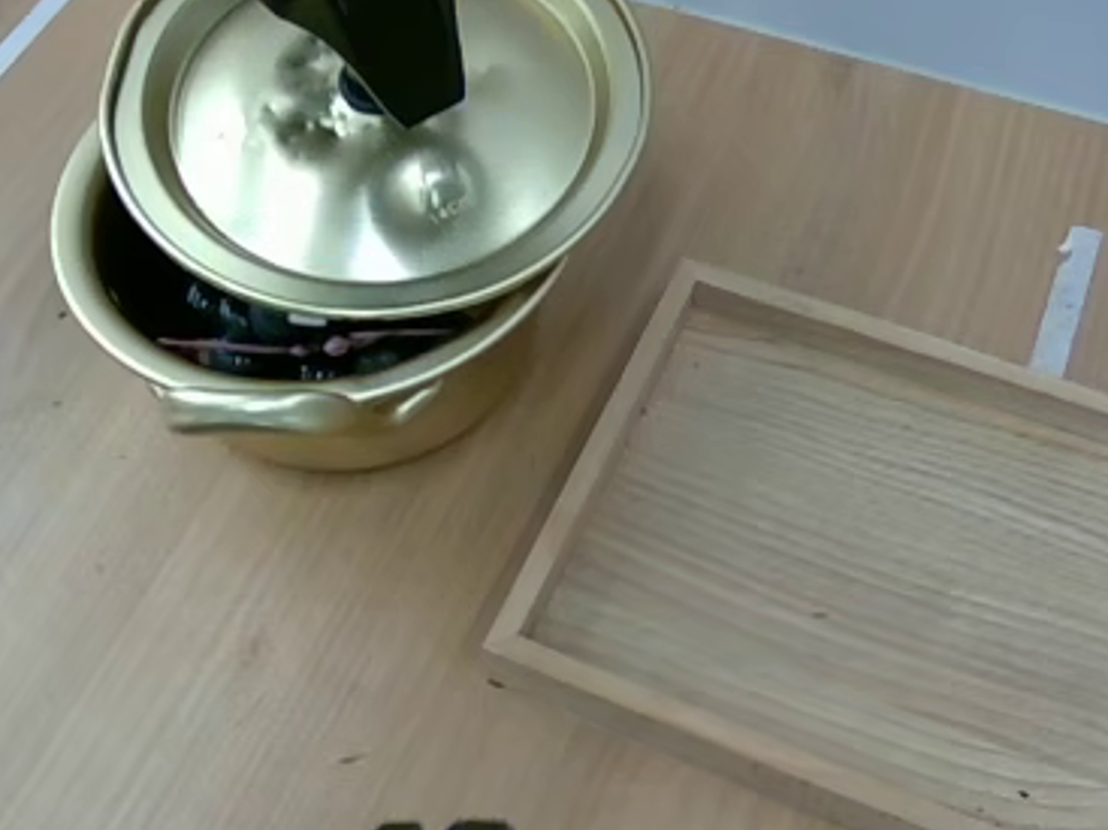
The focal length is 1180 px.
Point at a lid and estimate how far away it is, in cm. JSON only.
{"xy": [279, 191], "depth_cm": 33.7}
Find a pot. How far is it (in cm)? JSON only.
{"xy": [360, 424], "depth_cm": 33.3}
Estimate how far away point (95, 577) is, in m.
0.382
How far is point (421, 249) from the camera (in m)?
0.333
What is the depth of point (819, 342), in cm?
40.2
